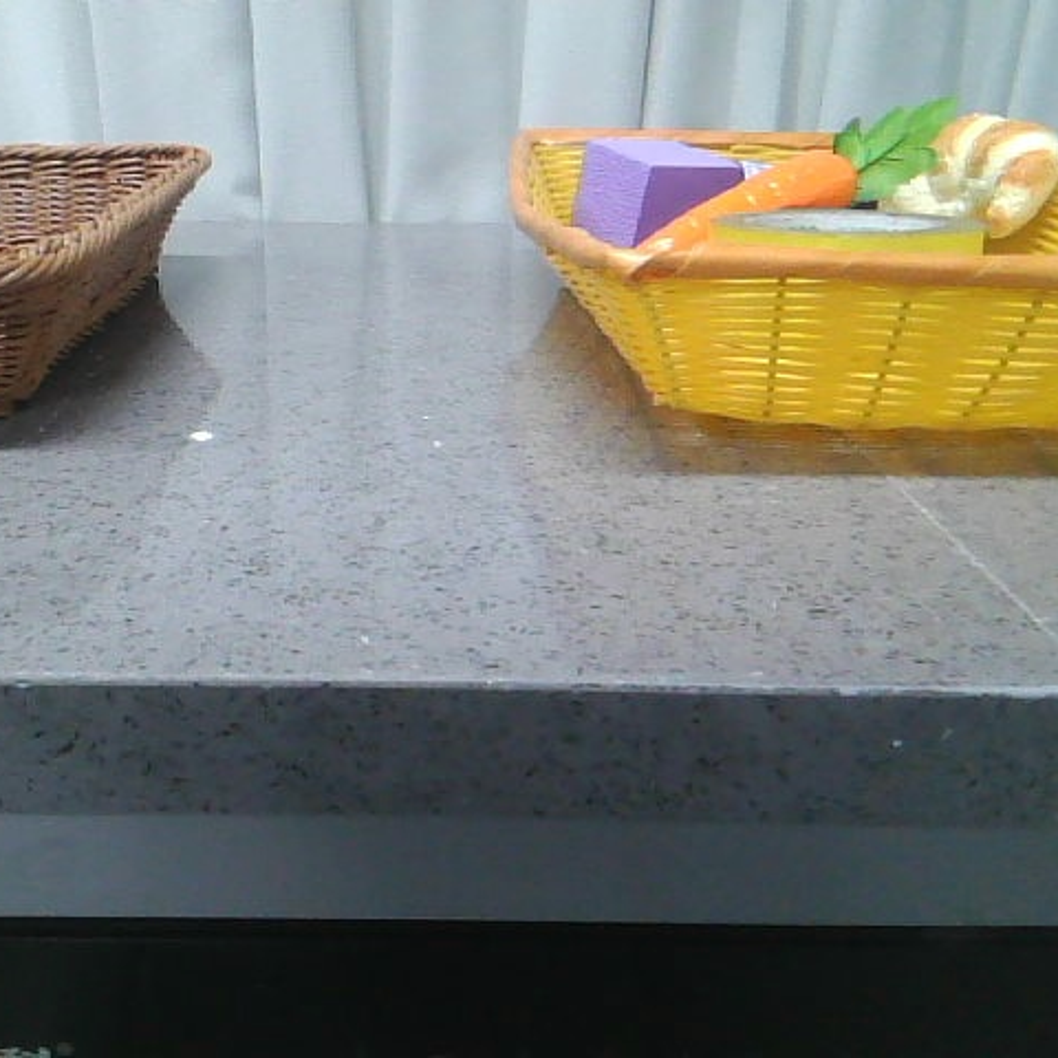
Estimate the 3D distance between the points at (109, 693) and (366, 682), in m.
0.060
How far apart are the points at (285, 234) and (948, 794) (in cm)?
68.6
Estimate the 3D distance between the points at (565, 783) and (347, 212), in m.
0.654
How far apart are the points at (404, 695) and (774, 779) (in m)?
0.091
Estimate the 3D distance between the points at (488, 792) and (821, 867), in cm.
10.3
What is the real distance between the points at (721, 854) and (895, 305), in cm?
17.4
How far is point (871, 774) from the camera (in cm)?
25.7
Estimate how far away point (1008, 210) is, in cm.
54.7
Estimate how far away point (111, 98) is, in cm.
80.3
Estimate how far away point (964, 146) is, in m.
0.579
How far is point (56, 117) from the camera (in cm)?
82.8
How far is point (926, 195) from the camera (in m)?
0.593
